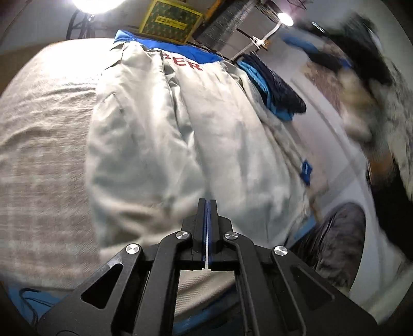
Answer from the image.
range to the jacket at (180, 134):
0.23 metres
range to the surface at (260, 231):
0.22 metres
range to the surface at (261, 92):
0.60 metres
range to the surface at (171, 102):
0.26 metres
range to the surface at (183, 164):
0.20 metres
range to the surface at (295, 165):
0.40 metres
